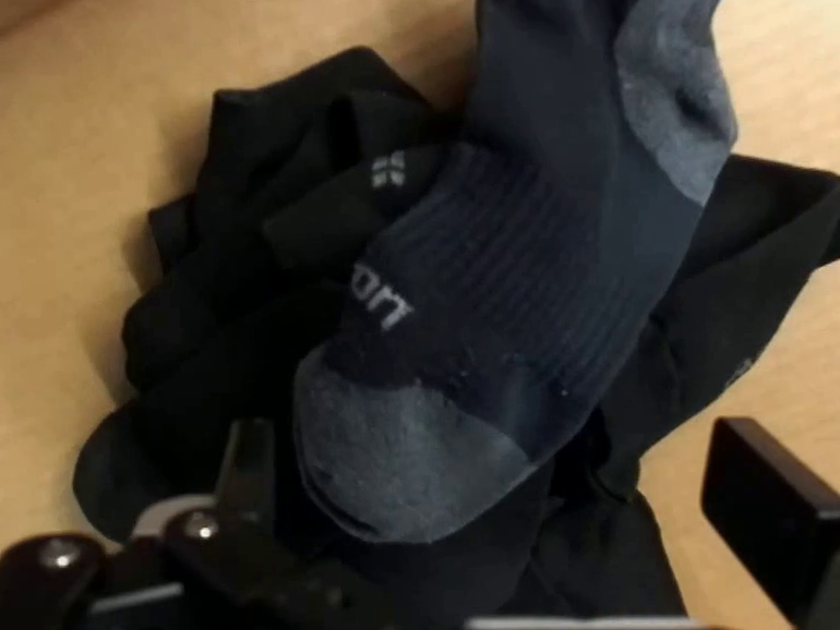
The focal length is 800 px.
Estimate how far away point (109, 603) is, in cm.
10.8
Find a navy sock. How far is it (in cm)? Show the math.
Position in the image: (508, 286)
Opposite edges: (421, 200), (649, 310)
Size in the image = sqrt((649 - 421)^2 + (310 - 200)^2) = 253 px
True size ≈ 6.2 cm
Depth = focal length * true size / size in the image = 800 * 6.2 / 253 = 19.6 cm
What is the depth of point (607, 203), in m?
0.188
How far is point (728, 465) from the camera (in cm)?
15.2
